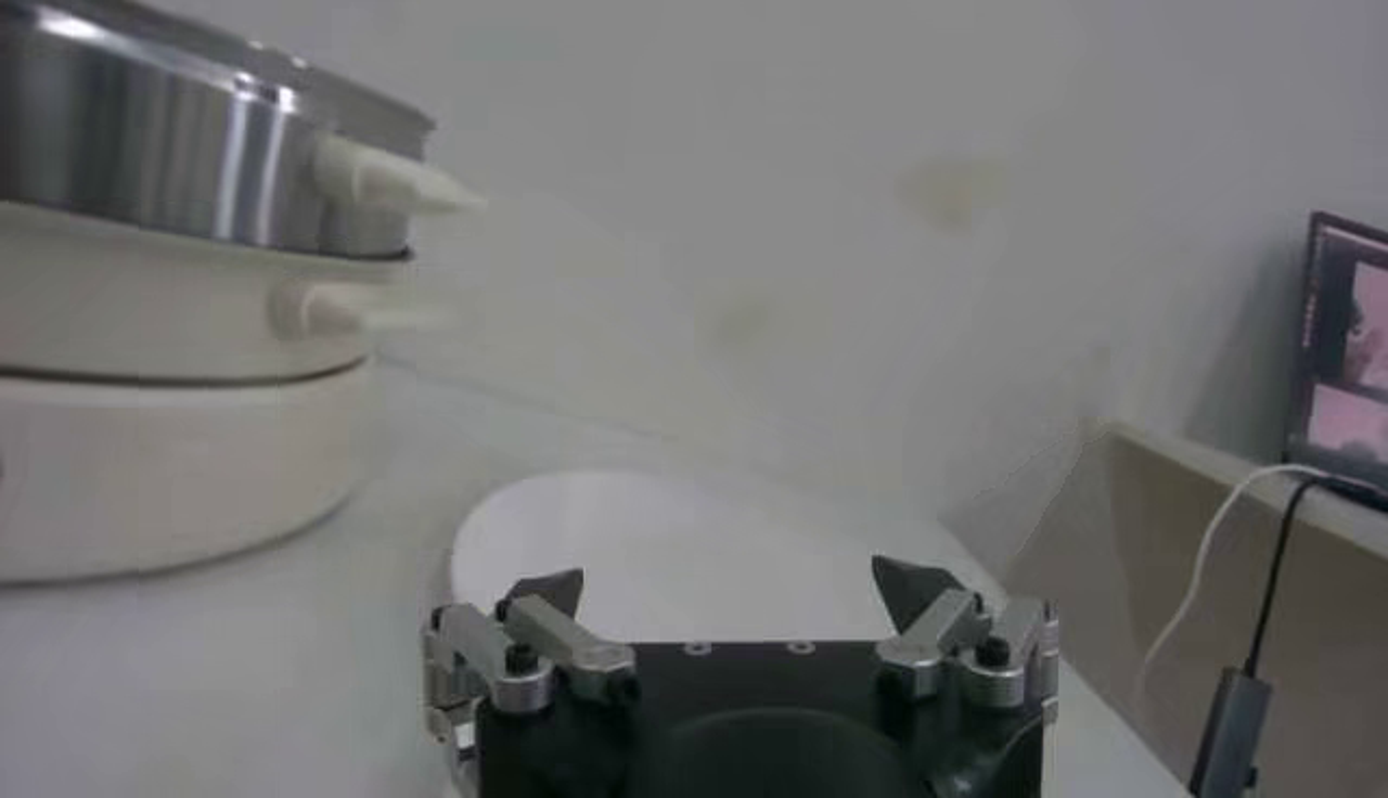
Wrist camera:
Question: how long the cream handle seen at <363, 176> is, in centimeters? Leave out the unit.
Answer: 7.9

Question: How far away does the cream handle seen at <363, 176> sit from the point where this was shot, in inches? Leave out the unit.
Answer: 11.6

